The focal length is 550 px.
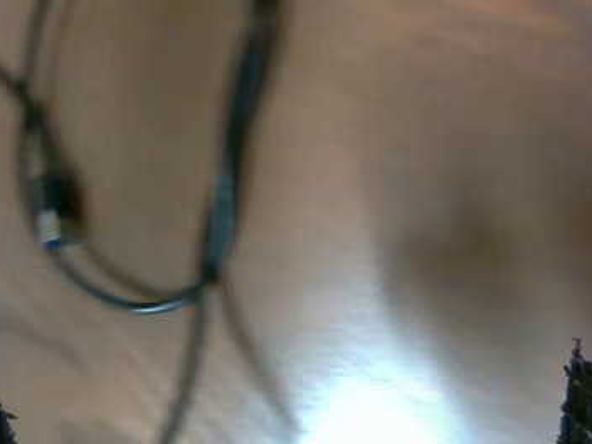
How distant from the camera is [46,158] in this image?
24.2 centimetres

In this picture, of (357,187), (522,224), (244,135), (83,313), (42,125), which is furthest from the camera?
(42,125)

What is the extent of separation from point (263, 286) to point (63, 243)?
10.1cm

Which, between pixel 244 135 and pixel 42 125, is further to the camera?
pixel 42 125

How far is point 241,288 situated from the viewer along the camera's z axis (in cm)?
19.2

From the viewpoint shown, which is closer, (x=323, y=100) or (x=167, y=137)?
(x=323, y=100)

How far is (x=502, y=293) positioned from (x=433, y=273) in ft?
0.07

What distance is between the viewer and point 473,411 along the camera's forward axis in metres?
0.16

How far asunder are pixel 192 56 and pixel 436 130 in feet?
0.33

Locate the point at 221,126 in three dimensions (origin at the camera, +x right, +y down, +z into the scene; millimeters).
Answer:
(-28, -35, 203)

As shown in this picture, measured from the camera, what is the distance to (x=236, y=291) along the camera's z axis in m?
0.19

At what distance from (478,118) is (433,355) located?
7.1 centimetres

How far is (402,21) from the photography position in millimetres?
177

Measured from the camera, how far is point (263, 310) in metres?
0.19

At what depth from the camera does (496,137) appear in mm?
161

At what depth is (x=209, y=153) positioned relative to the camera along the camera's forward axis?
0.20 meters

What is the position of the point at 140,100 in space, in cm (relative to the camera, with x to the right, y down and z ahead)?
(-6.3, -4.9, 22.1)

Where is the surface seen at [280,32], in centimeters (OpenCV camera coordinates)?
(-0.6, -6.7, 19.6)

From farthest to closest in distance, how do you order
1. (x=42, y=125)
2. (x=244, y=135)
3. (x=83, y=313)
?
1. (x=42, y=125)
2. (x=83, y=313)
3. (x=244, y=135)

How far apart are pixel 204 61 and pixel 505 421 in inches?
6.29

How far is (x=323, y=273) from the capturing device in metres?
0.18

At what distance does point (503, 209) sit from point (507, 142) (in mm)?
19

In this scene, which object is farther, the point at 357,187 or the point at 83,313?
the point at 83,313
